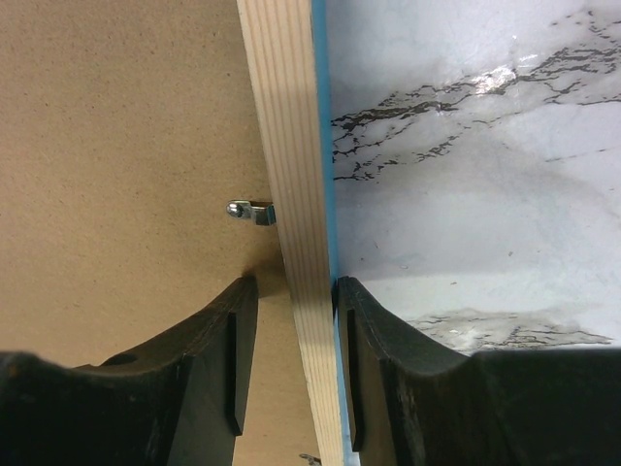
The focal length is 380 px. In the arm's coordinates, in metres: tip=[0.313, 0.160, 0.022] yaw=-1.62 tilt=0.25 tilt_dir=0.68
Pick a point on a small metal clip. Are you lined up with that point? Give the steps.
Small metal clip: pixel (259, 213)
Where the gripper would land: (297, 285)
Offset right in the image ≈ -0.014 m
Offset up in the image ≈ 0.030 m
Image right, in the arm's axes = (cos(yaw), sin(yaw)) = (cos(-1.62), sin(-1.62)) = (-0.049, -0.999)
Image up, in the arm's axes = (-sin(yaw), cos(yaw)) = (0.999, -0.049)
Move = offset right × image right + offset up × image up = -0.014 × (-0.049, -0.999) + 0.030 × (0.999, -0.049) = (0.031, 0.013) m
New position = tip + move = (0.313, 0.160) + (0.031, 0.013) = (0.344, 0.173) m
Distance to move = √(0.031² + 0.013²) = 0.034 m
Lined up (within 0.02 m)? 0.034 ≥ 0.02, so no
